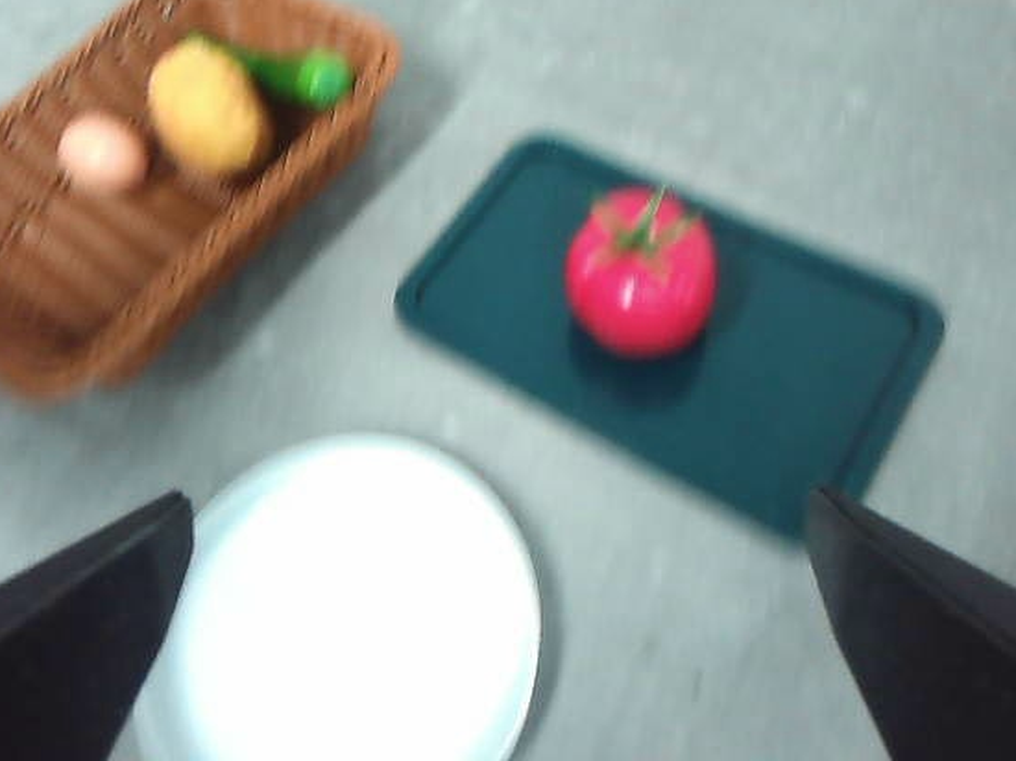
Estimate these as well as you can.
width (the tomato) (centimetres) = 7.4
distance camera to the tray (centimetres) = 43.4
